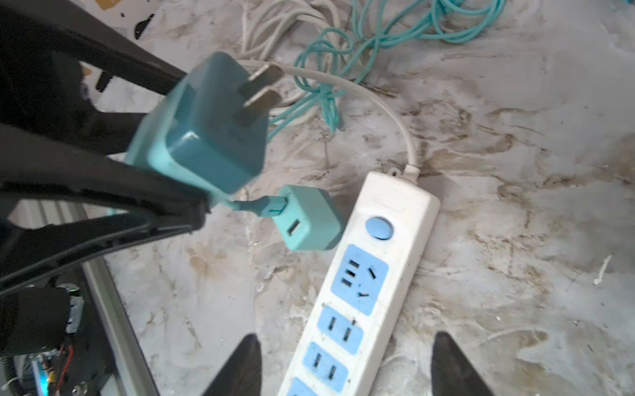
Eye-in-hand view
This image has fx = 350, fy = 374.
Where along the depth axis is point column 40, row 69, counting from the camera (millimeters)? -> 130 millimeters
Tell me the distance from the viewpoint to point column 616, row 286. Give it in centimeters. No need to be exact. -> 19 centimeters
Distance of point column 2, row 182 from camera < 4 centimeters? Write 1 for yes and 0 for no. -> 0
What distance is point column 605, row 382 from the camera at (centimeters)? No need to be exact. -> 19 centimeters
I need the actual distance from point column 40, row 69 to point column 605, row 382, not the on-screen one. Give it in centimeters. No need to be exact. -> 29 centimeters
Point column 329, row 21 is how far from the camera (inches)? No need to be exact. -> 14 inches
